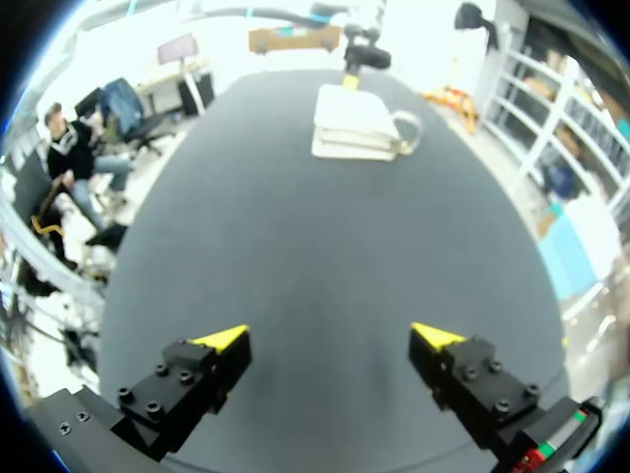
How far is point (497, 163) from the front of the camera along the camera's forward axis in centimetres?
180.9

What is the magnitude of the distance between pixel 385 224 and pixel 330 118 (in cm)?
18.0

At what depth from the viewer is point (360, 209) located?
0.895 ft

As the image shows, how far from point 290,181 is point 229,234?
113mm

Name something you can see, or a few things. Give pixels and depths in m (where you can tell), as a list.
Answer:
- short white strap (411, 125)
- worktop (329, 228): 0.256 m

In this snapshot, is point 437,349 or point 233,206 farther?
point 233,206

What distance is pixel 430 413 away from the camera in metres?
0.134

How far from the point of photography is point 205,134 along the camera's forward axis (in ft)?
1.338

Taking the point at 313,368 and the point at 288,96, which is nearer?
the point at 313,368

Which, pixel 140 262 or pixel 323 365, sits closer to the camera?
pixel 323 365

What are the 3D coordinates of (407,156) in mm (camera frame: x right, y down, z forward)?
(161, -144, 351)

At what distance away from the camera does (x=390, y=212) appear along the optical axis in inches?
10.69

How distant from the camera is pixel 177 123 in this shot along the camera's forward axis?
2.241m

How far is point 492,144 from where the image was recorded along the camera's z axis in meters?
2.095

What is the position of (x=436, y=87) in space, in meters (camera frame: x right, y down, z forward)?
(1.626, -2.114, 2.207)

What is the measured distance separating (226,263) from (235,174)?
6.07 inches

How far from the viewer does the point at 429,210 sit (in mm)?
276

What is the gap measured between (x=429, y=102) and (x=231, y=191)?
3351mm
